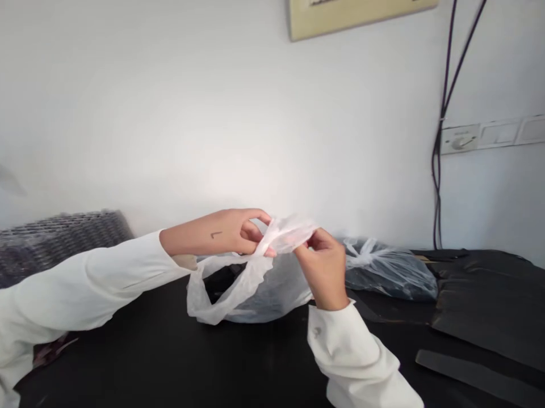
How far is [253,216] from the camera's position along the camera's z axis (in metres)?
0.234

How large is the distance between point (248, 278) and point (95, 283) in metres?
0.179

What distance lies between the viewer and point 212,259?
332 millimetres

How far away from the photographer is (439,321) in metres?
0.435

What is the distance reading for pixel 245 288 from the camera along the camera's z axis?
10.63 inches

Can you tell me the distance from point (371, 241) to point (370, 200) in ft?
0.586

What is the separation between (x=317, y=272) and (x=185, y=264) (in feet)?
0.561

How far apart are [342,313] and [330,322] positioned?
0.022 meters

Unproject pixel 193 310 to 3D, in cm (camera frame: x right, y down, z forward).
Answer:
(-13.6, 24.0, 28.8)

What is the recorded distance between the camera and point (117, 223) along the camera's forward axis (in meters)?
0.619

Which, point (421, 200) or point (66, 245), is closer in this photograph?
point (66, 245)

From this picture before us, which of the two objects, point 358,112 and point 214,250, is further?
point 358,112

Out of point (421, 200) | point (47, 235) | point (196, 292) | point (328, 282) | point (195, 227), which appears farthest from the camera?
point (421, 200)

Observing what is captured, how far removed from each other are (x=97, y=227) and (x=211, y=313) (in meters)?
0.588

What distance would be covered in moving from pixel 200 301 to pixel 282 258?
0.180 meters

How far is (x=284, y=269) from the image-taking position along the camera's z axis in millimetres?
336

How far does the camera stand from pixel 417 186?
2.156 ft

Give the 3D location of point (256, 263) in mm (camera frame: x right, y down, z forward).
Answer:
(-24, 109, 247)

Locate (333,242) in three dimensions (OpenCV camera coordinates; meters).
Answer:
(0.079, 0.070, 0.262)

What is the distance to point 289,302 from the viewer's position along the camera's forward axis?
1.215 ft

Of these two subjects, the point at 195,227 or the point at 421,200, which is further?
the point at 421,200

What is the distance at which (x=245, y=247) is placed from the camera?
0.680ft

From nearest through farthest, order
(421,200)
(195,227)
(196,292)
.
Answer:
1. (195,227)
2. (196,292)
3. (421,200)
